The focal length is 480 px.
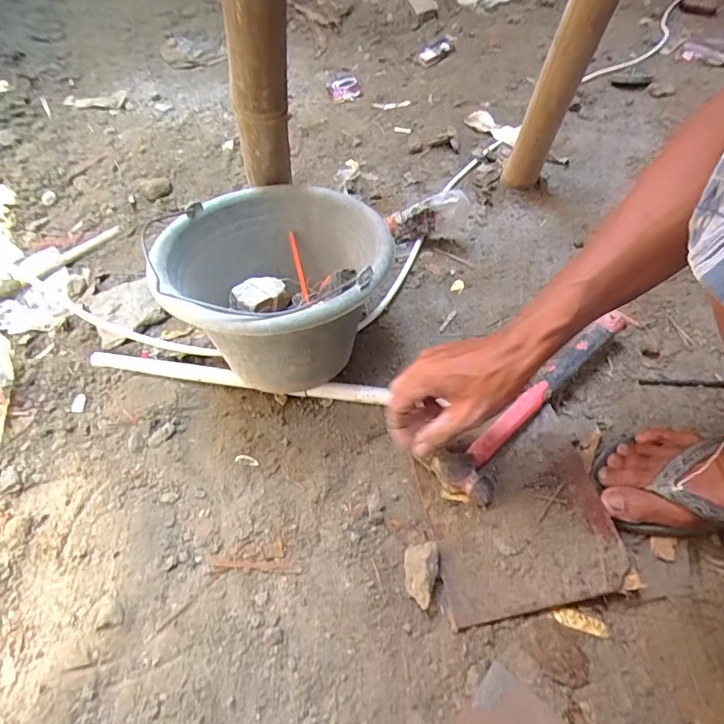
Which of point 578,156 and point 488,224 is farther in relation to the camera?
point 578,156

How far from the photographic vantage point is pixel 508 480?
50.6cm

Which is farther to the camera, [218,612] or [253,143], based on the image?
[253,143]

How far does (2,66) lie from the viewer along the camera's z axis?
108.6 centimetres

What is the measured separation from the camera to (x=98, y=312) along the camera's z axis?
2.300 feet

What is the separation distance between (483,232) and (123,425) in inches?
23.41

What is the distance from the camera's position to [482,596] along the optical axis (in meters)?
0.446

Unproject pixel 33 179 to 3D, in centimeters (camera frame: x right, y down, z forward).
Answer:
(-61.0, -33.9, 89.8)

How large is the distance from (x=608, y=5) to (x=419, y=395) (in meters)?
0.526

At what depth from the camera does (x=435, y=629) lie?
1.452 feet

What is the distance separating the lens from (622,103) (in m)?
0.975

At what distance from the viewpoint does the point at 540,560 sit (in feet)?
1.491

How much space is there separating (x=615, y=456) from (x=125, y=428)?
1.827ft

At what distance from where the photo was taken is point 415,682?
41.5cm

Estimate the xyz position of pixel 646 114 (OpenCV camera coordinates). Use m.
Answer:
(0.553, -0.481, 0.942)

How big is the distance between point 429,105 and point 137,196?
611mm

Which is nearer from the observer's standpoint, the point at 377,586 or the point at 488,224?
the point at 377,586

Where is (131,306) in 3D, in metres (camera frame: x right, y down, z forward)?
(-0.332, -0.080, 0.697)

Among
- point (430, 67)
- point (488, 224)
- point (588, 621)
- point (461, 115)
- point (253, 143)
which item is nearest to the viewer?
point (588, 621)

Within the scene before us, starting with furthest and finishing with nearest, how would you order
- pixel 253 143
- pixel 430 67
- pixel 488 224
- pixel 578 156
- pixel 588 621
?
pixel 430 67 → pixel 578 156 → pixel 488 224 → pixel 253 143 → pixel 588 621

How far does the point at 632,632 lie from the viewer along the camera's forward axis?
427 mm

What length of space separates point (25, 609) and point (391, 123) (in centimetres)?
97.1

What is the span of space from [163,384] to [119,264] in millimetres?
266
